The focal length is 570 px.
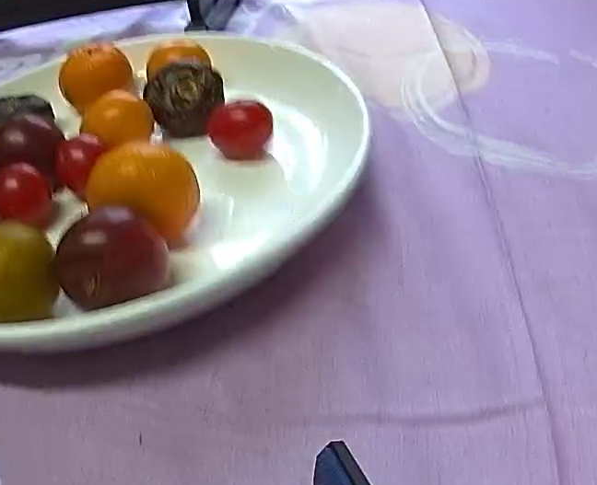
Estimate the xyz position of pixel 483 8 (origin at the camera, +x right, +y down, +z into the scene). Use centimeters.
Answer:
(15.2, -18.1, 40.3)

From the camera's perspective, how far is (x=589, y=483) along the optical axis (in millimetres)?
147

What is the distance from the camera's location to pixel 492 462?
0.514 ft

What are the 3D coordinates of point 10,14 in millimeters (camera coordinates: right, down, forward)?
(-247, -217, 440)

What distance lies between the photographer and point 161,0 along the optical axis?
42.6 centimetres

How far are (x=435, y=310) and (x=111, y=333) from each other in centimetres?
11.4

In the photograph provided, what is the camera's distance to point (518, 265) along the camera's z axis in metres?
0.216

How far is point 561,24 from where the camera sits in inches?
15.00

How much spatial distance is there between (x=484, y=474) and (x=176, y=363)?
10.9 cm

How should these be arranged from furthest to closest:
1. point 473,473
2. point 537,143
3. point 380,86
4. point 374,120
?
point 380,86
point 374,120
point 537,143
point 473,473

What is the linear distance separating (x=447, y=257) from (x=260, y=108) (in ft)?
0.359

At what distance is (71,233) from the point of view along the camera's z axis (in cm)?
17.8

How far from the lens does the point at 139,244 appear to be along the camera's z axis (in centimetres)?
17.8

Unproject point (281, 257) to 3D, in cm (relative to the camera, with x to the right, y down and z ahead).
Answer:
(-0.5, 0.5, 18.3)

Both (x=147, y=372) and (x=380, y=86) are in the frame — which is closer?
(x=147, y=372)

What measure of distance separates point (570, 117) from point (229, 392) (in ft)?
0.787

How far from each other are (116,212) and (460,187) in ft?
0.502

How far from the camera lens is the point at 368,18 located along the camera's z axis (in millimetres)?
393

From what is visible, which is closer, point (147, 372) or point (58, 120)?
point (147, 372)

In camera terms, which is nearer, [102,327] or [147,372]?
[102,327]

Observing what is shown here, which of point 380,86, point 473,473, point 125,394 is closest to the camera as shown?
point 473,473

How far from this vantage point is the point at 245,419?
172mm

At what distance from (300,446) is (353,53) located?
268mm
